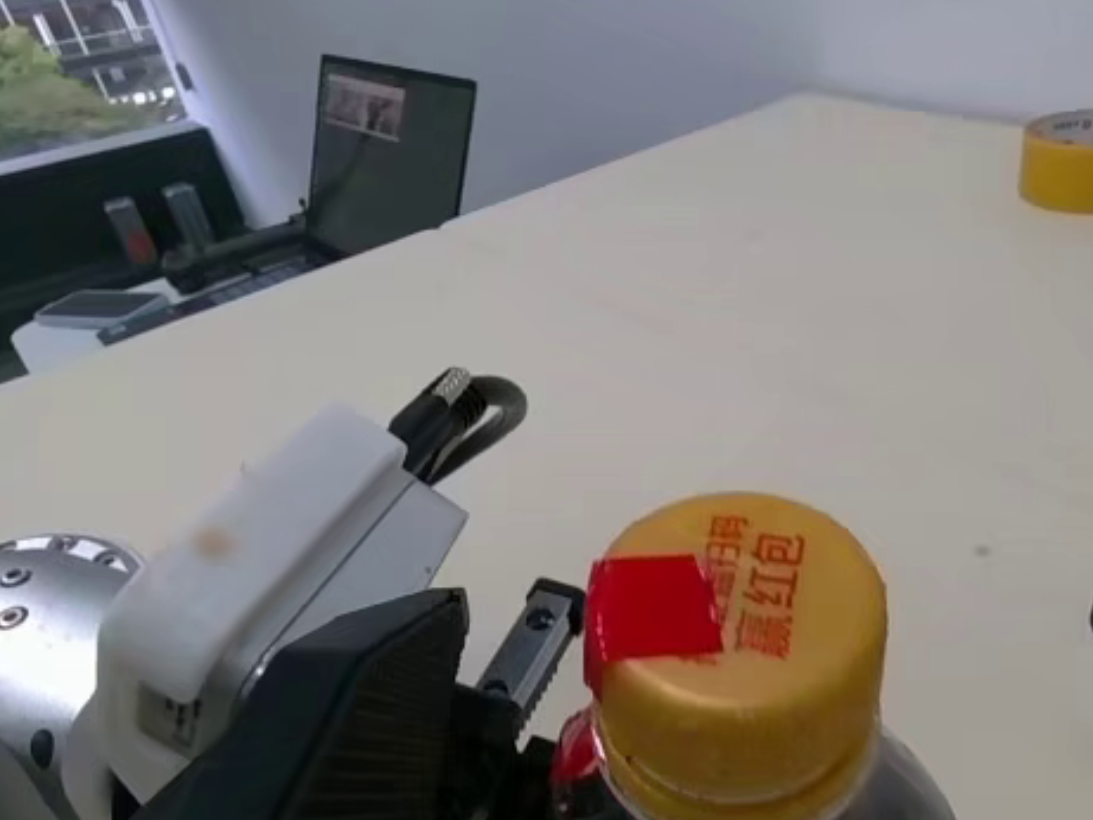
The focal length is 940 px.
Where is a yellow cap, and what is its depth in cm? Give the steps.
Pixel: (736, 742)
Endpoints: (631, 659), (879, 671)
Span in pixels = √((879 - 631)² + (671 - 659)²) = 248 px
Actual span ≈ 2.3 cm
Depth = focal length × actual span / span in pixels = 940 × 2.3 / 248 = 8.7 cm
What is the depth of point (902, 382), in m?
0.43
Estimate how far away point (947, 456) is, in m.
0.38
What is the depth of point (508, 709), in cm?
15.8
